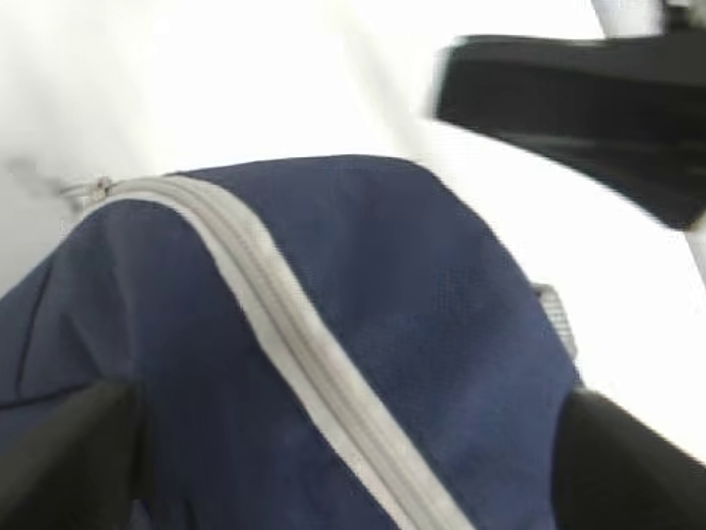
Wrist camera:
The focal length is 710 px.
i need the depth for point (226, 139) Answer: Point (226, 139) sits about 36.1cm away.
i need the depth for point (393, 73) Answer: Point (393, 73) sits about 45.2cm away.
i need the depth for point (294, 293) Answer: Point (294, 293) sits about 12.2cm away.
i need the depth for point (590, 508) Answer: Point (590, 508) sits about 10.5cm away.
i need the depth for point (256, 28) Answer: Point (256, 28) sits about 39.0cm away.
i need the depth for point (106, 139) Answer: Point (106, 139) sits about 32.1cm away.
